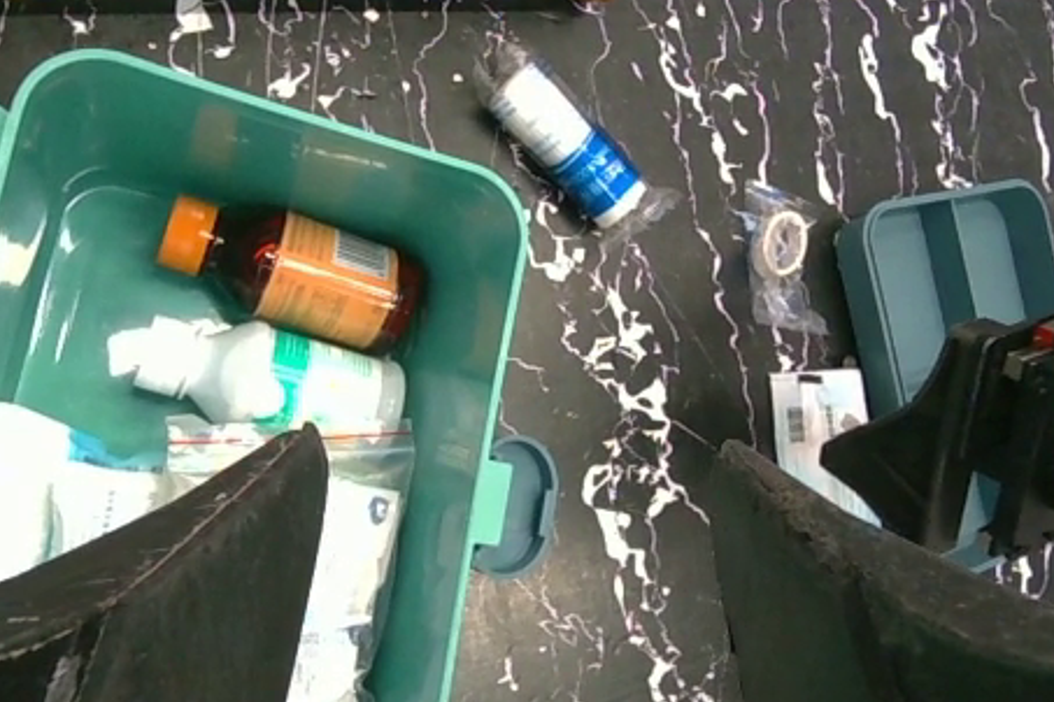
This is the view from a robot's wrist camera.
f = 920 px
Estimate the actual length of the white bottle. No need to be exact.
about 10 centimetres

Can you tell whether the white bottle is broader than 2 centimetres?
yes

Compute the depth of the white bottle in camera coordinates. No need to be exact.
about 34 centimetres

